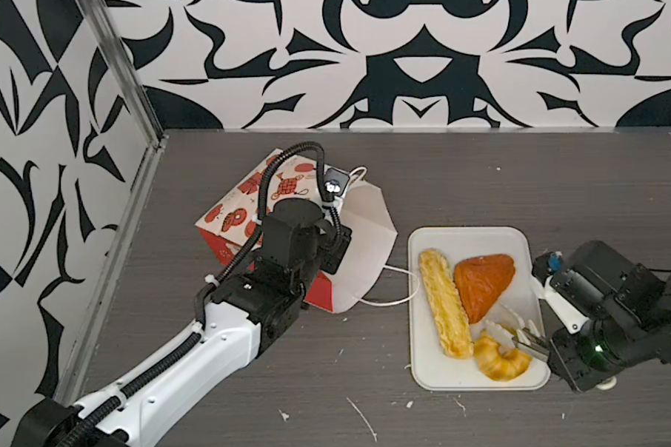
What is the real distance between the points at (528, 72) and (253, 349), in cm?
82.0
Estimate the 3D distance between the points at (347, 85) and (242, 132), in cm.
27.6
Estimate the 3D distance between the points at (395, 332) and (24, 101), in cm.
67.9
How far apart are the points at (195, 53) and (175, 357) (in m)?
0.767
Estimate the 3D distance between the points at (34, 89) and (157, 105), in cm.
34.7
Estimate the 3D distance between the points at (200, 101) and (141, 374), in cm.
84.2
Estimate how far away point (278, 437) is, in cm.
84.3
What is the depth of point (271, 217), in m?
0.622
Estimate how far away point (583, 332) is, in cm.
59.6
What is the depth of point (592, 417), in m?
0.860
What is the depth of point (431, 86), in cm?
118.8
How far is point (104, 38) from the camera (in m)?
1.056
